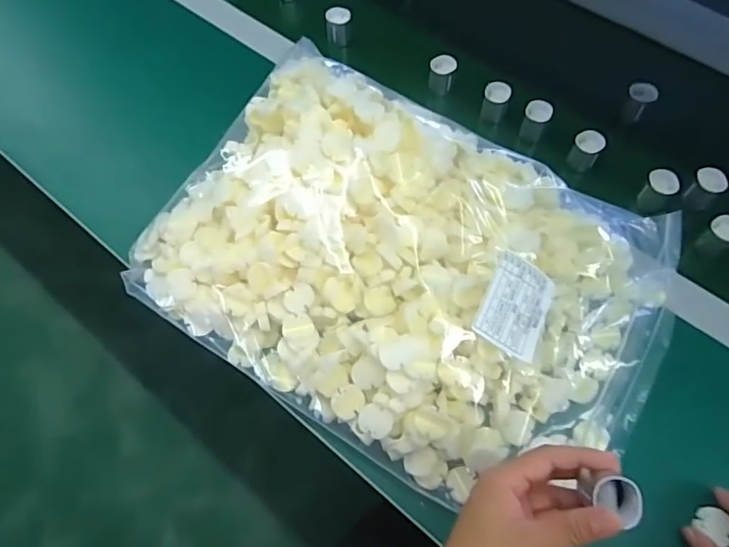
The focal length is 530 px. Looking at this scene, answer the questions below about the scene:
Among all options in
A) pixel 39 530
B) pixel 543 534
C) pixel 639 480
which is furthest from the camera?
pixel 39 530

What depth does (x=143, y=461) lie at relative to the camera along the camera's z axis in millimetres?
1149

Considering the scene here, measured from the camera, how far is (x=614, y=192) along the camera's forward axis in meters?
0.745

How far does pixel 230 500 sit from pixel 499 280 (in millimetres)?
936

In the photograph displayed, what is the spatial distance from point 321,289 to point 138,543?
35.96 inches

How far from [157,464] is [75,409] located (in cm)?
25.5

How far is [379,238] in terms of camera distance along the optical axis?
18.36 inches

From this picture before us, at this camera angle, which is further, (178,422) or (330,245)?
(178,422)

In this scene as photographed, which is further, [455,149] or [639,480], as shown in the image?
[455,149]

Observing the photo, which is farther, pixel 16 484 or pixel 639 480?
pixel 16 484

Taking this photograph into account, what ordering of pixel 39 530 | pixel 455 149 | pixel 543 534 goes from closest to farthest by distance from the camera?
pixel 543 534
pixel 455 149
pixel 39 530

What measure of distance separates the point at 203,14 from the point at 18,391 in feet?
3.385

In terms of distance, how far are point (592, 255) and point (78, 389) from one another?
1.198m

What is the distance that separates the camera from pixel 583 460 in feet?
1.116

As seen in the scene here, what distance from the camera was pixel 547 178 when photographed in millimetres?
496

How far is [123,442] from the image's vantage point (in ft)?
3.833

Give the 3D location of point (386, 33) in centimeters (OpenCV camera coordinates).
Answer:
(3.2, -34.5, 76.2)

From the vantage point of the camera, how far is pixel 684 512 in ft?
1.361

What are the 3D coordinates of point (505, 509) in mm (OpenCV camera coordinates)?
(86, 144, 323)

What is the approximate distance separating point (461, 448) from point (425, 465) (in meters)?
0.034

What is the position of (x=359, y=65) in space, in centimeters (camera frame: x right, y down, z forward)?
(-0.7, -30.8, 78.2)

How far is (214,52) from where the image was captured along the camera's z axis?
0.721 metres

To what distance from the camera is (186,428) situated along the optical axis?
3.833ft
